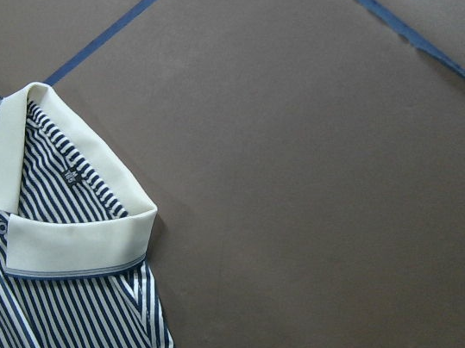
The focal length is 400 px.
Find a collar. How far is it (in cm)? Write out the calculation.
Pixel: (44, 250)
Edge pixels: (8, 227), (111, 150)
Size in pixels = √((111 − 8)² + (227 − 150)²) = 129 px
Physical size ≈ 10.3 cm
Depth = focal length × physical size / size in pixels = 400 × 10.3 / 129 = 31.9 cm
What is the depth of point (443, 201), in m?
0.27
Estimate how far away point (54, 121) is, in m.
0.34
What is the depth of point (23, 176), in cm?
33.7
